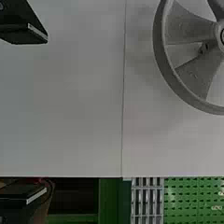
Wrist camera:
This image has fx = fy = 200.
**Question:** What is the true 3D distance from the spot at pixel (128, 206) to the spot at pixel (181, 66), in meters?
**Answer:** 0.335

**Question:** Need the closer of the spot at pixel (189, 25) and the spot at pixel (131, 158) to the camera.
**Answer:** spot at pixel (189, 25)

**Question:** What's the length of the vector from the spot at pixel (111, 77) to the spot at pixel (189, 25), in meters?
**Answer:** 0.198

